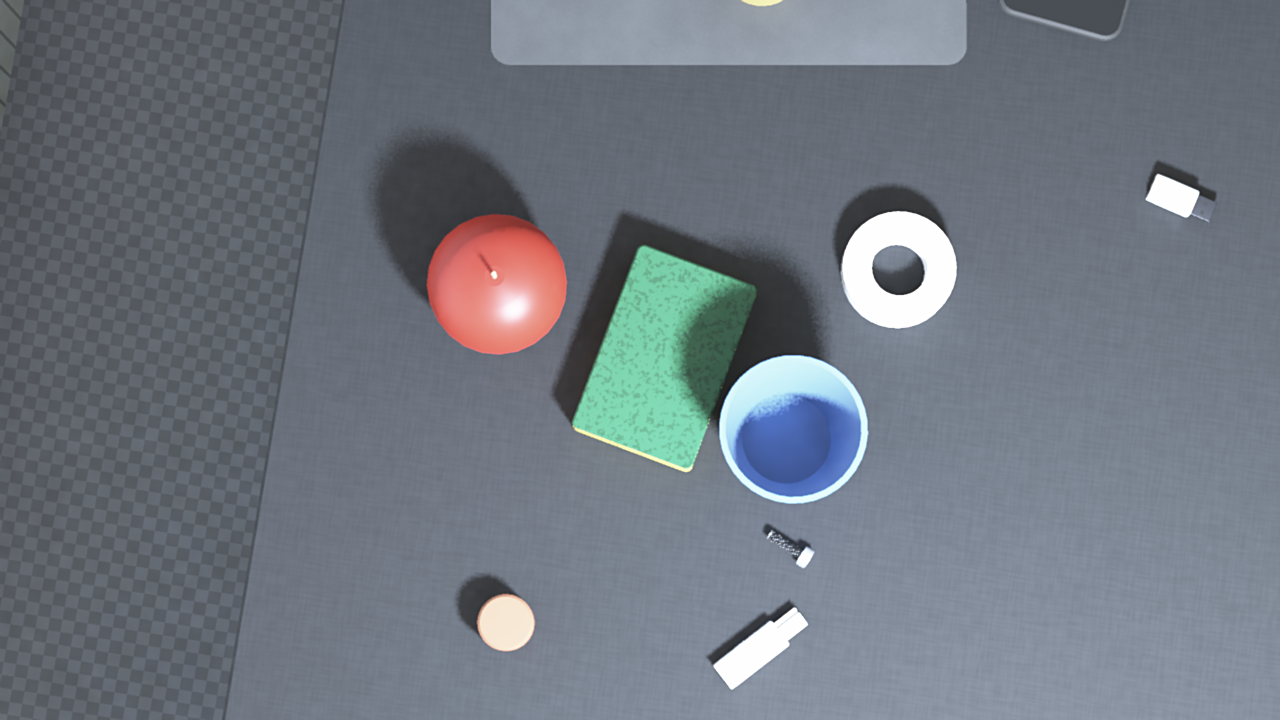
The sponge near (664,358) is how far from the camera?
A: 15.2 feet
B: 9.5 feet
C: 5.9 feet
C: 5.9 feet

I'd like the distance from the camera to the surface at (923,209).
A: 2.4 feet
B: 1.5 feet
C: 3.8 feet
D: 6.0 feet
D: 6.0 feet

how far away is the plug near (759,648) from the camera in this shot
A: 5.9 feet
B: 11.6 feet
A: 5.9 feet

